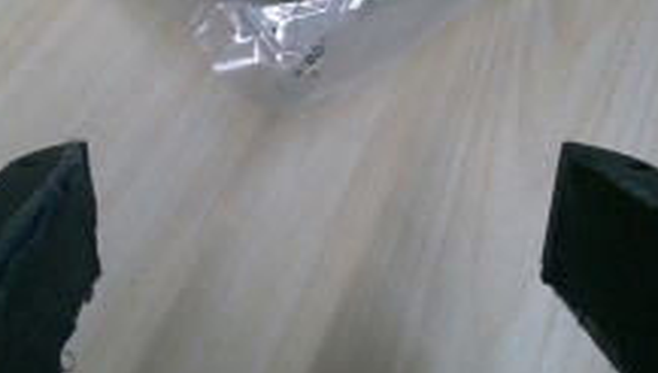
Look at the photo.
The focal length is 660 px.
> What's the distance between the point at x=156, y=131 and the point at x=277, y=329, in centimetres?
5.1 centimetres
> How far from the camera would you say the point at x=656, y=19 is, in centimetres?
18.3 centimetres
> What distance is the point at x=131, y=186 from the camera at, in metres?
0.137 metres
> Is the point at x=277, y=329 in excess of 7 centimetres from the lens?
yep
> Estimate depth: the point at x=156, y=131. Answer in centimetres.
14.4 centimetres
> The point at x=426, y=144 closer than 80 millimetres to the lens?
nope
